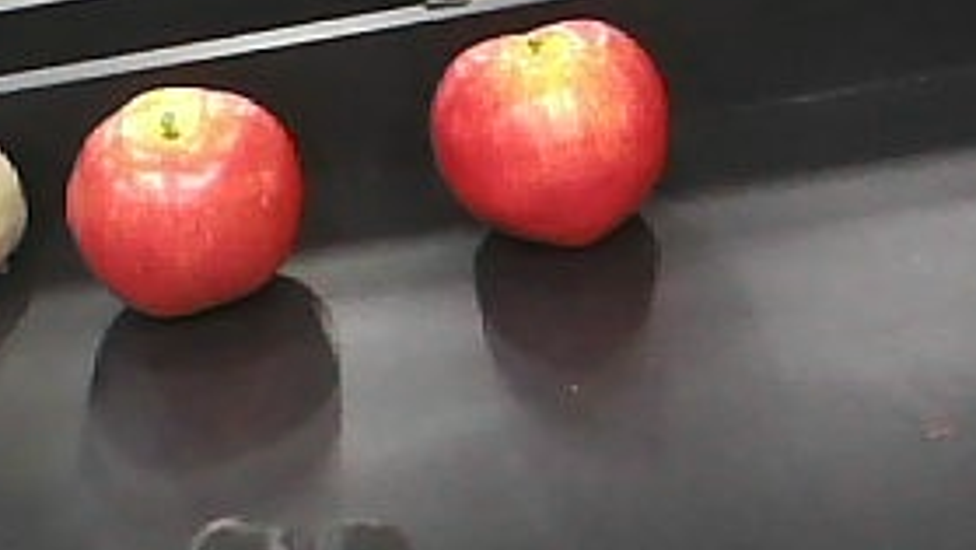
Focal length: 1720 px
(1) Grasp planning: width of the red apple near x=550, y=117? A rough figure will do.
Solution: 9 cm
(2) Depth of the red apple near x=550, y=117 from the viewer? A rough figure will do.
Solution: 68 cm
